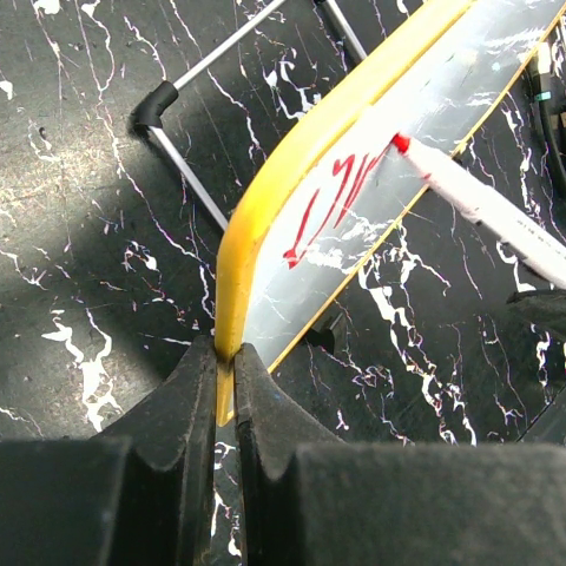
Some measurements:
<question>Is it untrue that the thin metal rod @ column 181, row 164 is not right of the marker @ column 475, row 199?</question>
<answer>no</answer>
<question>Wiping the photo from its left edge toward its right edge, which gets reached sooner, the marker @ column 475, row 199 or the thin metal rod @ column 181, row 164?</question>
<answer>the thin metal rod</answer>
